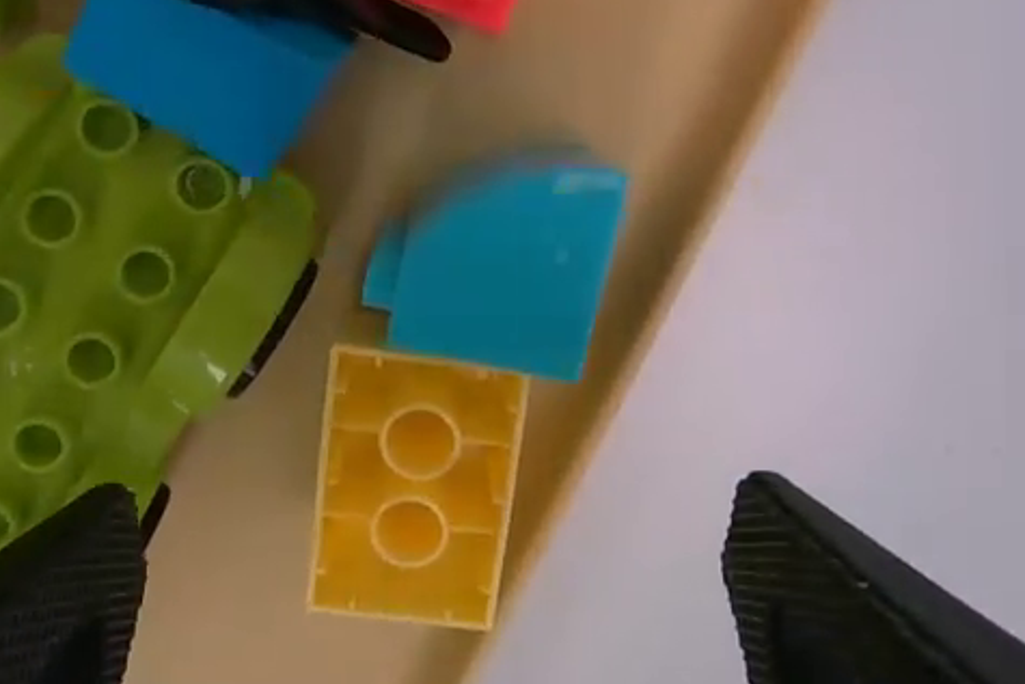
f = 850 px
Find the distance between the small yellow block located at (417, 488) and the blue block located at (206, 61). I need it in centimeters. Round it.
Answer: Estimated: 8 centimeters.
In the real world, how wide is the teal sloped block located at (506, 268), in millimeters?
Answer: The teal sloped block located at (506, 268): about 36 millimeters.
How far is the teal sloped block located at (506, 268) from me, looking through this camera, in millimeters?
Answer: 122 millimeters from the camera.
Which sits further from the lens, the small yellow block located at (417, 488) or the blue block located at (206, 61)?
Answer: The small yellow block is more distant.
